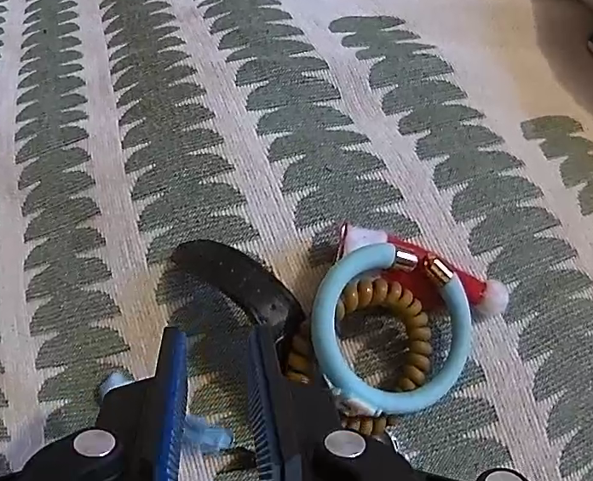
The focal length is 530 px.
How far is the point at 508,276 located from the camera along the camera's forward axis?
0.206 meters

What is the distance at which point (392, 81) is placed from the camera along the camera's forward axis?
0.255 meters

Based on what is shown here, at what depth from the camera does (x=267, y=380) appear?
10.0 cm

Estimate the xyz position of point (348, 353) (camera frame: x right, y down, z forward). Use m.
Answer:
(0.021, 0.043, 0.198)

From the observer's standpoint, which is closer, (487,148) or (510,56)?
(487,148)

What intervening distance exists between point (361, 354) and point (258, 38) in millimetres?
172

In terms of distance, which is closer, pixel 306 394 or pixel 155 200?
pixel 306 394

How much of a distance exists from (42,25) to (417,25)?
10.09 inches

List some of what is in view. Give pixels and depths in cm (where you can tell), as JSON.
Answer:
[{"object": "black clip", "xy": [237, 279], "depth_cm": 18.0}, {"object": "light blue bangle", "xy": [461, 328]}, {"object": "brown spiral tie", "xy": [390, 305]}, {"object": "light blue clip", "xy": [207, 432], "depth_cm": 18.1}]

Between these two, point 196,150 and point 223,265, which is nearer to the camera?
point 223,265

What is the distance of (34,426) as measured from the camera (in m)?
0.189

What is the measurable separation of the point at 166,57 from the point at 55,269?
0.427 feet

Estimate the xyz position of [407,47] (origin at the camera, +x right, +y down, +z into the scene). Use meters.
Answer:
(0.063, -0.103, 0.269)

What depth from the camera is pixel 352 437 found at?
0.275ft

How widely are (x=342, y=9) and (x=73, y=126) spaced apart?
0.550ft

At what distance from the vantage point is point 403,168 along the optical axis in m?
0.229

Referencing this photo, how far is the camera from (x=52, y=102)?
0.891ft

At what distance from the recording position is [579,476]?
16.8cm
